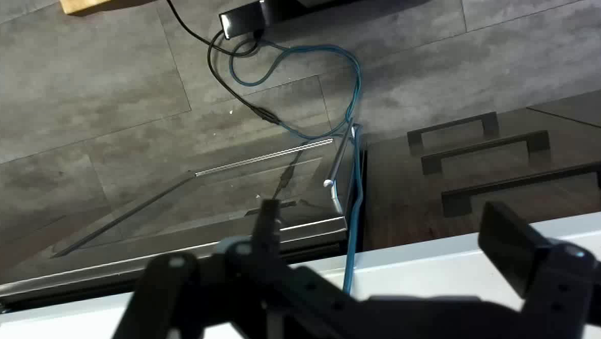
The camera sees the spot at (79, 285) at a depth of 519 mm.
Looking through the camera, the spot at (586, 11) is about 919 mm away.
The spot at (128, 160) has a depth from the camera of 1269 mm.
The scene depth at the spot at (91, 172) is 1307 mm.
Going straight from the spot at (128, 160) to the spot at (107, 262) covers 833 mm.
Relative to the camera, the spot at (425, 251) sits at a depth of 392 mm.
The distance from the camera to the spot at (335, 231) is 444 mm.
Looking through the camera, the spot at (107, 262) is about 513 mm away.
